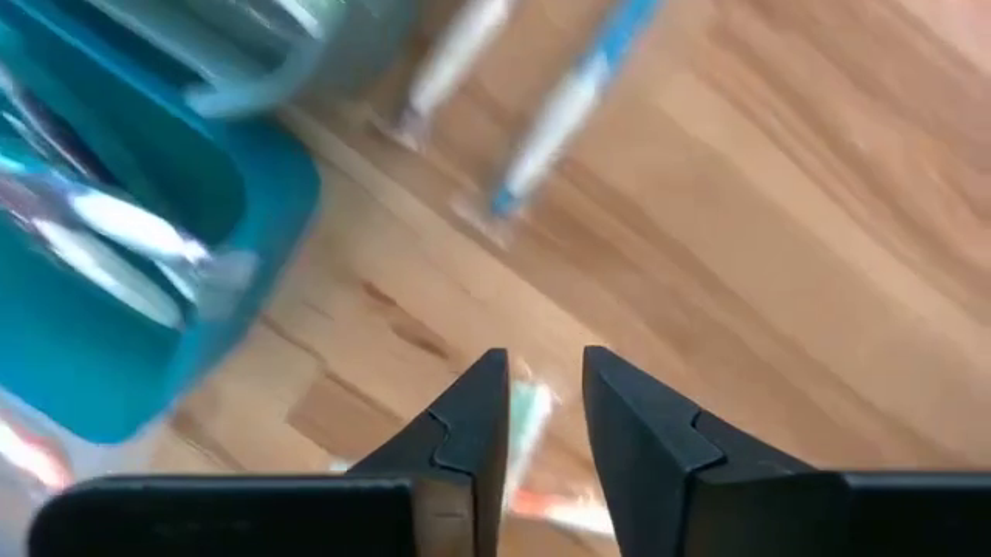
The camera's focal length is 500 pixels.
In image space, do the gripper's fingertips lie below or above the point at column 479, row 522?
above
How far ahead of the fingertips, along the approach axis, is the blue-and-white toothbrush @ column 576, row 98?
about 104 mm
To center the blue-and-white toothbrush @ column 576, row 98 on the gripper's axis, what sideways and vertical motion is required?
16 mm to the right and 53 mm up
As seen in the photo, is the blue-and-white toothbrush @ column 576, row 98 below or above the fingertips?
above
